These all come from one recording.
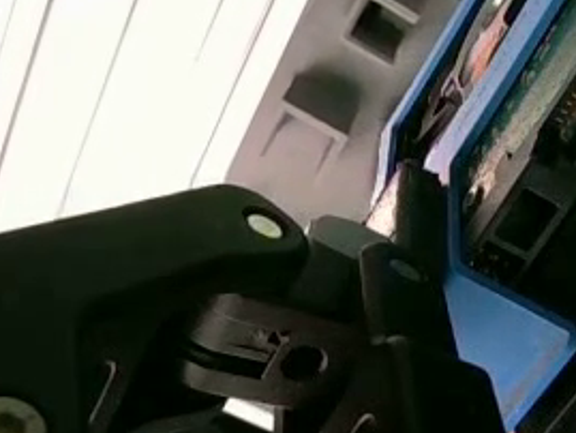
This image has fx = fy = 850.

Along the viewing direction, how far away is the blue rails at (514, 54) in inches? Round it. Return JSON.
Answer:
{"estimate_in": 6}
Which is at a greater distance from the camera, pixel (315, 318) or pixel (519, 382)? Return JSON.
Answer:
{"estimate": "pixel (519, 382)"}
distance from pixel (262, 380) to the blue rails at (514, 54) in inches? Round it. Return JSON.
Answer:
{"estimate_in": 3}
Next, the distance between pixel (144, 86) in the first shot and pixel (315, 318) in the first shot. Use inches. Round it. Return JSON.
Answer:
{"estimate_in": 16}
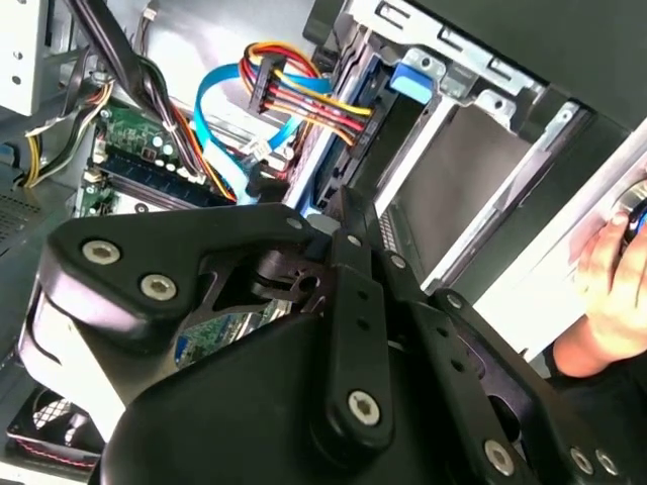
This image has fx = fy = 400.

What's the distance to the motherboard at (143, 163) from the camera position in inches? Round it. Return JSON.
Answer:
{"estimate_in": 13}
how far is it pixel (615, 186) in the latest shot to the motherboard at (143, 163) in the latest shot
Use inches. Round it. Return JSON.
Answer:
{"estimate_in": 16}
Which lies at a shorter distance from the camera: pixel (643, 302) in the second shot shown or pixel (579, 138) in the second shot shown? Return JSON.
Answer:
{"estimate": "pixel (579, 138) in the second shot shown"}
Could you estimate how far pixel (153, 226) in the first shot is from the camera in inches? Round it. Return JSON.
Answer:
{"estimate_in": 4}
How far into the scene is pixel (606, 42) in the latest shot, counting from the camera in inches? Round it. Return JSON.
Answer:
{"estimate_in": 5}
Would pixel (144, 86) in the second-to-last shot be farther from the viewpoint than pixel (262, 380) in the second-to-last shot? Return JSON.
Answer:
{"estimate": true}
